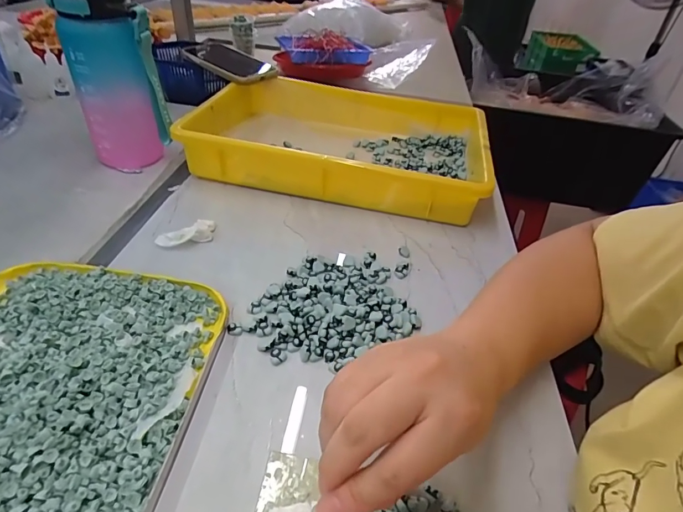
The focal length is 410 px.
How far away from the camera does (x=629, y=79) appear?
1211 mm

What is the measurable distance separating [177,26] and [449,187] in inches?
30.23

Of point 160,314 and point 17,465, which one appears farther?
point 160,314

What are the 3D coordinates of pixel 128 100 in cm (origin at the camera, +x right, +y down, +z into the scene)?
(-24.5, -17.9, 47.6)

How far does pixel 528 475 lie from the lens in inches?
10.75

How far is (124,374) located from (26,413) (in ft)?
0.182

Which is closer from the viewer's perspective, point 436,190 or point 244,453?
point 244,453

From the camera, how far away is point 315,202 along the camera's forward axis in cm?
49.6

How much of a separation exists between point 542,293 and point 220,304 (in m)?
0.263

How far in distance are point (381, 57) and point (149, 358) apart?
0.831 m

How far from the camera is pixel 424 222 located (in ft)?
1.587

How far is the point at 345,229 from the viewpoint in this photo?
0.463 metres

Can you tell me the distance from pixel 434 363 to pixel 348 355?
0.440 ft

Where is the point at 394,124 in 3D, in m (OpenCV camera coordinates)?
(0.082, -0.204, 0.642)

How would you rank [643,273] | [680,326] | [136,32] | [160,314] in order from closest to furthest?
[680,326]
[643,273]
[160,314]
[136,32]

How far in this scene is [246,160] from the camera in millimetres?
470

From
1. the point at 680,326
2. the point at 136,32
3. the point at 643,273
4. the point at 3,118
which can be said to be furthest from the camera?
the point at 3,118

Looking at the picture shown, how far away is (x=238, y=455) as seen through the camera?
0.259m

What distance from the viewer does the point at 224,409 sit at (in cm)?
28.6

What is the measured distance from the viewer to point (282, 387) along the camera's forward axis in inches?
12.08

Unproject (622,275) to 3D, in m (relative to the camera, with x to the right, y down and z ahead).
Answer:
(0.199, 0.014, 0.293)

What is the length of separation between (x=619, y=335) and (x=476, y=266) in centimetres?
14.5

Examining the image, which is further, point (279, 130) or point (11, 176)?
point (279, 130)
